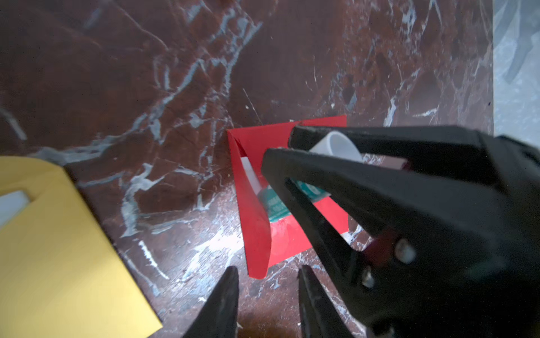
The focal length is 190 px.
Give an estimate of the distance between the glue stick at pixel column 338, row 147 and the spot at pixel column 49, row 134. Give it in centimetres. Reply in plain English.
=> Between the glue stick at pixel column 338, row 147 and the spot at pixel column 49, row 134, the distance is 13.9 cm.
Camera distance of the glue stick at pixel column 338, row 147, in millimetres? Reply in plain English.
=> The distance between the lens and the glue stick at pixel column 338, row 147 is 86 mm.
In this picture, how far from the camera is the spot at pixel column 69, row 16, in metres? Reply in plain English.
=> Measured from the camera, the spot at pixel column 69, row 16 is 0.090 m away.
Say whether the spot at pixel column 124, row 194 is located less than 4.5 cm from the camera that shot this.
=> No.
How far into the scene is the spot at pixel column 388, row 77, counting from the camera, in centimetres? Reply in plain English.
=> Seen from the camera, the spot at pixel column 388, row 77 lies at a depth of 20.1 cm.
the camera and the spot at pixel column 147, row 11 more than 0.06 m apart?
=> Yes.
